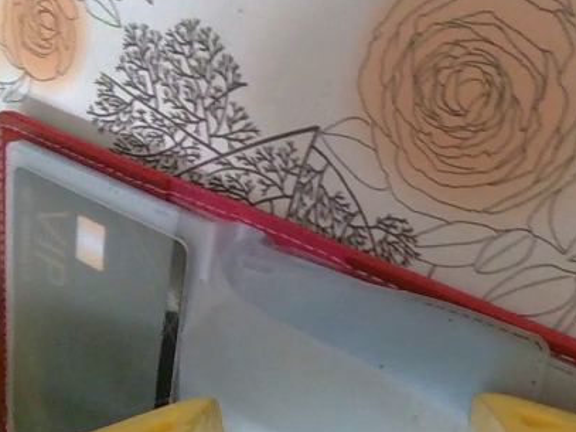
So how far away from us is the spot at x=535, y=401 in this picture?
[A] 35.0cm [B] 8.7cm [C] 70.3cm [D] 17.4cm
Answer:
B
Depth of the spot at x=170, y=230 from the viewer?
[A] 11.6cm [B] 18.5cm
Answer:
A
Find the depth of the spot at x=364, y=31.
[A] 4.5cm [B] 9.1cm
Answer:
B
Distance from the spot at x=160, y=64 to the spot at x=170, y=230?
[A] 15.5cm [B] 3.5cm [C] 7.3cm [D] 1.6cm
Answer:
B
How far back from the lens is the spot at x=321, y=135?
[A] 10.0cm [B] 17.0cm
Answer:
A
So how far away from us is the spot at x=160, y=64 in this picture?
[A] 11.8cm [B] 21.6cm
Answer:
A
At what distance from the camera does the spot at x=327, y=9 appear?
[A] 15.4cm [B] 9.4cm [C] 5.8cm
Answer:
B
